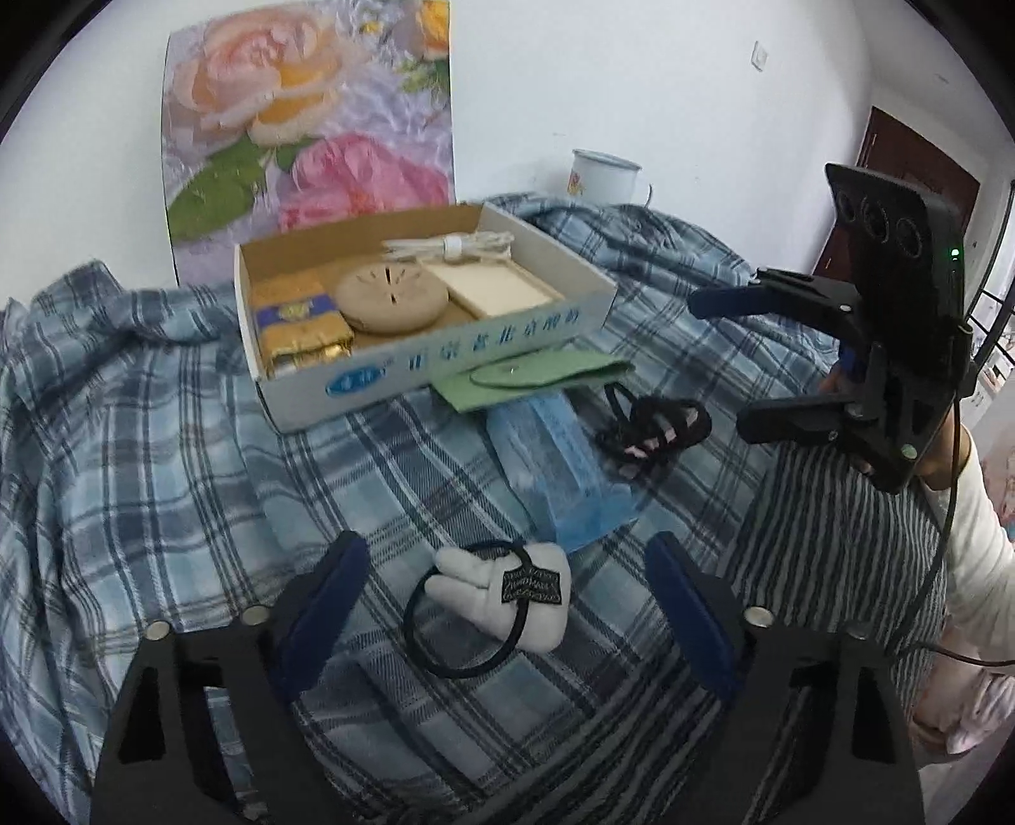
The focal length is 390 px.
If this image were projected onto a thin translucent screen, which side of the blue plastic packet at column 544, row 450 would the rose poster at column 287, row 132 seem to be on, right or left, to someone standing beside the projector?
left
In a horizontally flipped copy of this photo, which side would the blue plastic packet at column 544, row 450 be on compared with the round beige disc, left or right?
left
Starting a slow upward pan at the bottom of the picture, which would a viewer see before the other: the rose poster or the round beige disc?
the round beige disc
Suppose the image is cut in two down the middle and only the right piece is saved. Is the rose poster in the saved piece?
no
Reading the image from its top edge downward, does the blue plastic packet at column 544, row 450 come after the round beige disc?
yes
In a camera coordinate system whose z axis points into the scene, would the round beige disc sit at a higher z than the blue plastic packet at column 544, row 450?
yes
